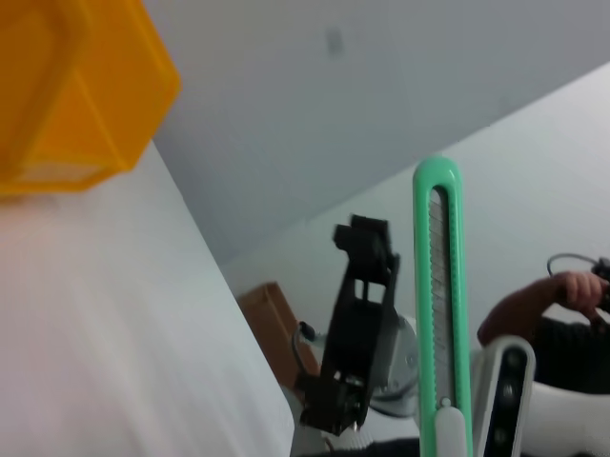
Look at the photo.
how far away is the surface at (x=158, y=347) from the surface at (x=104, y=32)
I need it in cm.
23.8 centimeters
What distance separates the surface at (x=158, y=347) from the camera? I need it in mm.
464 millimeters
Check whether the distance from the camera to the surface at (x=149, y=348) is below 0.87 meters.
Yes
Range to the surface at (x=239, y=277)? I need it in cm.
273.1 centimeters
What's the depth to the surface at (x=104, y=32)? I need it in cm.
38.9 centimeters
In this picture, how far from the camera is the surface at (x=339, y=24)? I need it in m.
0.767 meters
